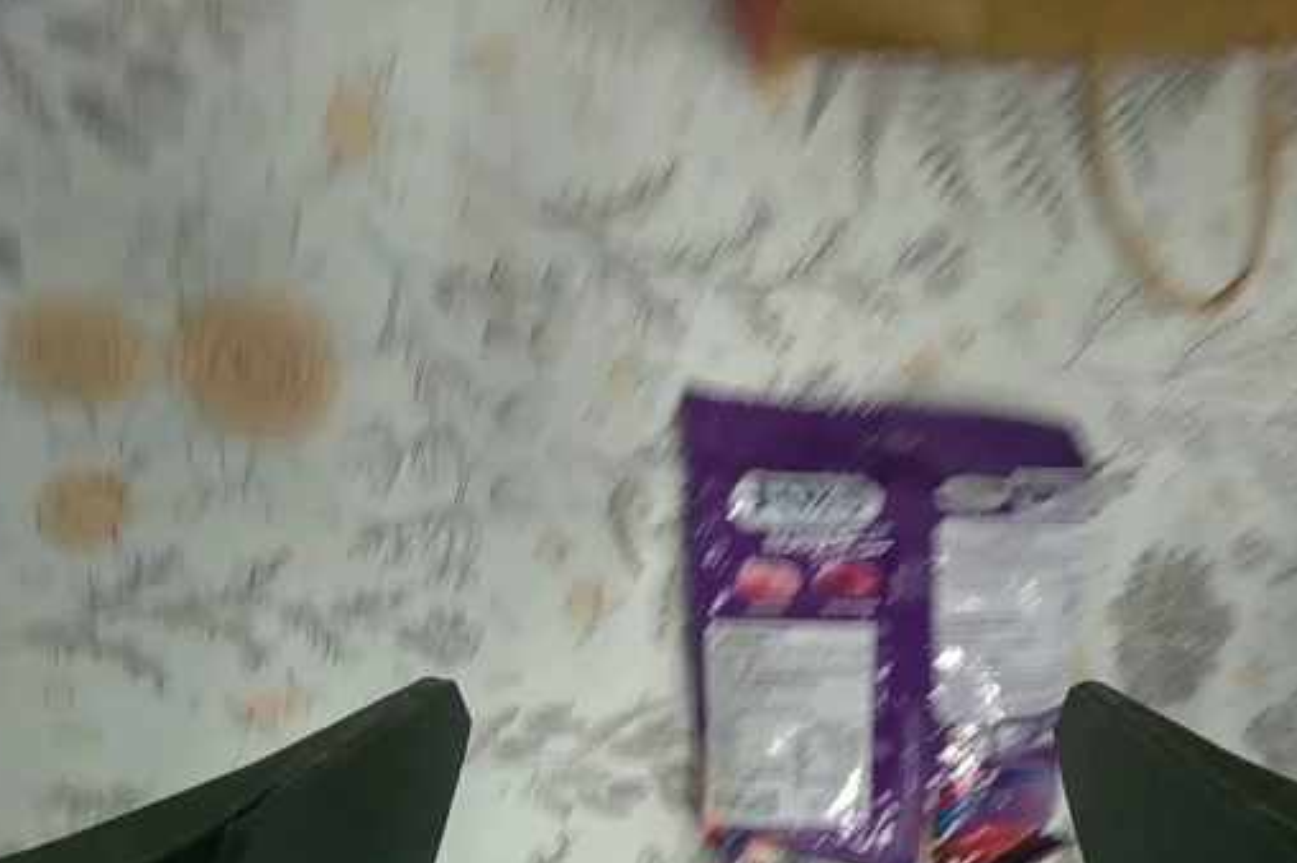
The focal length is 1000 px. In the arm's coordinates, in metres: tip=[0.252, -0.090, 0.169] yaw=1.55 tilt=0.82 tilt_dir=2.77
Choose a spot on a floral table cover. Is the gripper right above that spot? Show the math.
Floral table cover: pixel (358, 251)
Going straight down, the gripper lands at: (584, 580)
Offset right in the image ≈ -0.058 m
Offset up in the image ≈ 0.090 m
Image right, in the arm's axes = (cos(yaw), sin(yaw)) = (cos(1.55), sin(1.55)) = (0.021, 1.000)
Image up, in the arm's axes = (-sin(yaw), cos(yaw)) = (-1.000, 0.021)
Move = offset right × image right + offset up × image up = -0.058 × (0.021, 1.000) + 0.090 × (-1.000, 0.021) = (-0.091, -0.056) m
Goal = tip + move = (0.252, -0.090) + (-0.091, -0.056) = (0.161, -0.146) m
Distance to move = √((-0.091)² + (-0.056)²) = 0.107 m
Lined up (within 0.02 m)? 0.107 ≥ 0.02, so no
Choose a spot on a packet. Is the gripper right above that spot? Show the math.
Packet: pixel (887, 552)
Going straight down, the gripper lands at: (584, 580)
Offset right in the image ≈ 0.087 m
Offset up in the image ≈ 0.008 m
Image right, in the arm's axes = (cos(yaw), sin(yaw)) = (cos(1.55), sin(1.55)) = (0.021, 1.000)
Image up, in the arm's axes = (-sin(yaw), cos(yaw)) = (-1.000, 0.021)
Move = offset right × image right + offset up × image up = 0.087 × (0.021, 1.000) + 0.008 × (-1.000, 0.021) = (-0.006, 0.087) m
Goal = tip + move = (0.252, -0.090) + (-0.006, 0.087) = (0.246, -0.003) m
Distance to move = √((-0.006)² + 0.087²) = 0.087 m
Lined up (within 0.02 m)? 0.087 ≥ 0.02, so no
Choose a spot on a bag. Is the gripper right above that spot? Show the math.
Bag: pixel (1096, 8)
Going straight down, the gripper lands at: (584, 580)
Offset right in the image ≈ 0.164 m
Offset up in the image ≈ 0.179 m
Image right, in the arm's axes = (cos(yaw), sin(yaw)) = (cos(1.55), sin(1.55)) = (0.021, 1.000)
Image up, in the arm's axes = (-sin(yaw), cos(yaw)) = (-1.000, 0.021)
Move = offset right × image right + offset up × image up = 0.164 × (0.021, 1.000) + 0.179 × (-1.000, 0.021) = (-0.176, 0.168) m
Goal = tip + move = (0.252, -0.090) + (-0.176, 0.168) = (0.076, 0.078) m
Distance to move = √((-0.176)² + 0.168²) = 0.243 m
Lined up (within 0.02 m)? 0.243 ≥ 0.02, so no
